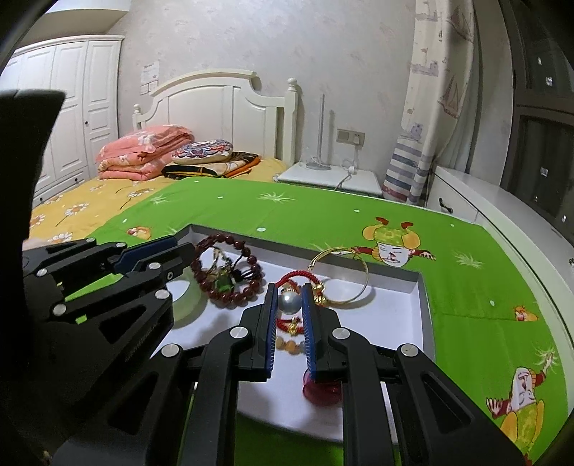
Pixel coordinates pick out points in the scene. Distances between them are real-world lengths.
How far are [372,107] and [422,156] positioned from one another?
590mm

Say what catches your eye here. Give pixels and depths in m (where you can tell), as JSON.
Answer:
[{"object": "thin gold bangle", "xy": [341, 280]}, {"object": "green cartoon-print counter cloth", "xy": [287, 212], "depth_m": 0.388}, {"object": "shallow white cardboard tray", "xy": [399, 305], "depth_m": 0.204}]

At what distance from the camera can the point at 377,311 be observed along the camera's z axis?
0.653 feet

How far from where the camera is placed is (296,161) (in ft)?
4.666

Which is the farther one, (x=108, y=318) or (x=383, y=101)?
(x=383, y=101)

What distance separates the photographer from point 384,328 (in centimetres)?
18.1

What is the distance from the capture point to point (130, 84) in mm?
1385

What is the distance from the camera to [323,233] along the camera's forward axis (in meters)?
0.327

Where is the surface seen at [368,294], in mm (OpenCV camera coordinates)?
(84, 61, 217)

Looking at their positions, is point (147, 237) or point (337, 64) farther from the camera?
point (337, 64)

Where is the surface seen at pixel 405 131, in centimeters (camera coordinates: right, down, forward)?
(58.5, -52.6, 90.0)

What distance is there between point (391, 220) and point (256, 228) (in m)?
0.242

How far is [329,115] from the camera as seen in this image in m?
1.215

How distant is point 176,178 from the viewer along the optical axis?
3.678 feet

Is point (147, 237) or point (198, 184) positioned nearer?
point (147, 237)

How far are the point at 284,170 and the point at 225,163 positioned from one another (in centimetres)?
34.7

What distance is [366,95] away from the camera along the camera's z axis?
1.090 meters

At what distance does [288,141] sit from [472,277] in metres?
1.317
